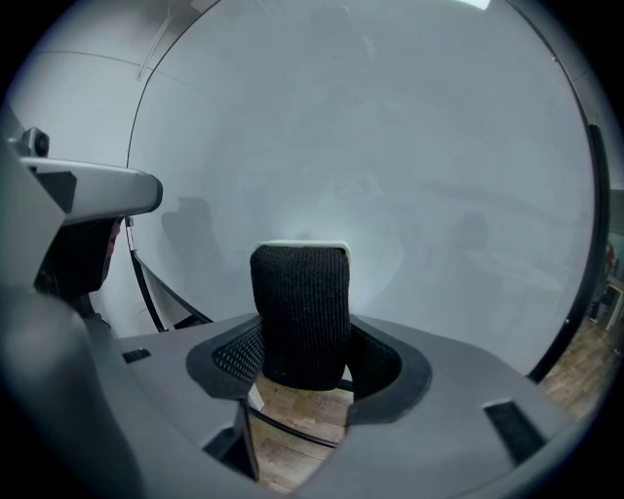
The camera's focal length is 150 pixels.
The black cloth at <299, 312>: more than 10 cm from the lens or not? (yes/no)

no

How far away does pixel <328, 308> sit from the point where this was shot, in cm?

around 7.9 cm

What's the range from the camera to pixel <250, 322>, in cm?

around 8.7 cm

